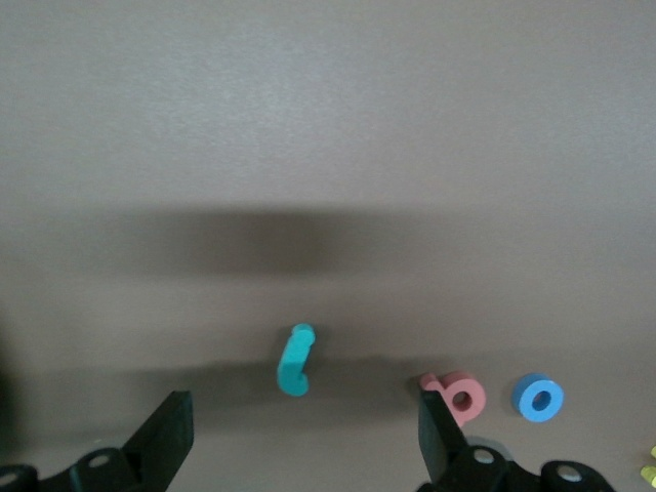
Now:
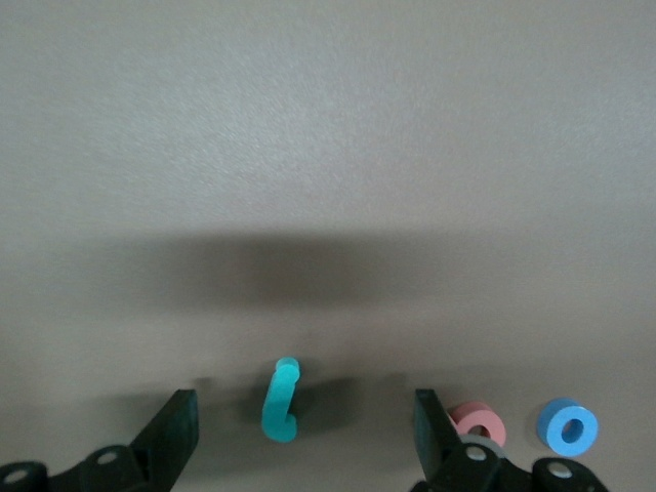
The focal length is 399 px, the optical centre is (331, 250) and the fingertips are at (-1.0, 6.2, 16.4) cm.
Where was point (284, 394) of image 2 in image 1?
[298, 355]
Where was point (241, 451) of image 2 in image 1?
[257, 403]
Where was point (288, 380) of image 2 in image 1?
[303, 343]
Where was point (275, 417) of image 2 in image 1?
[289, 375]
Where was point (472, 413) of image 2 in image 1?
[458, 381]
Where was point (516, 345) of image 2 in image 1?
[500, 325]
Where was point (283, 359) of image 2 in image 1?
[298, 325]
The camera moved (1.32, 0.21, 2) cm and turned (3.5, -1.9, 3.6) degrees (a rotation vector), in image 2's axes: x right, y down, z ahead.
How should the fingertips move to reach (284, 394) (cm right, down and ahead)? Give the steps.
In image 1: (298, 355)
Lens distortion: small
With the camera's turn undone = (298, 355) rotated by (-3.5, 1.9, -3.6) degrees = (318, 383)
Shift in x = 318 - 284 = 34 px
Pixels from centre = 318 - 331 = -13 px
Depth = (focal length · move right - pixels from centre · move ahead) / shift = (399 · 1.32 - (-13) · 2) / 34 = (526.68 - (-26)) / 34 = 552.68 / 34 = 16.3 cm
Right of the camera = (x - centre x) · depth / focal length = (284 - 331) · 16.3 / 399 = -1.9 cm
Down from the camera = (y - centre y) · depth / focal length = (394 - 250) · 16.3 / 399 = 5.9 cm
From the fingertips = (right, down, depth) - fingertips = (-1.9, 5.9, 16.3) - (-1.0, 6.2, 16.4) = (-0.9, -0.3, -0.1) cm
Between the fingers? yes
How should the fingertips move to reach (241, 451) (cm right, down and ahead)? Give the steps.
In image 1: (257, 403)
Lens distortion: small
With the camera's turn undone = (257, 403) rotated by (-3.5, 1.9, -3.6) degrees = (280, 435)
Shift in x = 280 - 241 = 39 px
Pixels from centre = 280 - 331 = -51 px
Depth = (focal length · move right - pixels from centre · move ahead) / shift = (399 · 1.32 - (-51) · 2) / 39 = (526.68 - (-102)) / 39 = 628.68 / 39 = 16.1 cm
Right of the camera = (x - centre x) · depth / focal length = (241 - 331) · 16.1 / 399 = -3.6 cm
Down from the camera = (y - centre y) · depth / focal length = (451 - 250) · 16.1 / 399 = 8.1 cm
From the fingertips = (right, down, depth) - fingertips = (-3.6, 8.1, 16.1) - (-1.0, 6.2, 16.4) = (-2.6, 1.9, -0.3) cm
Between the fingers? no
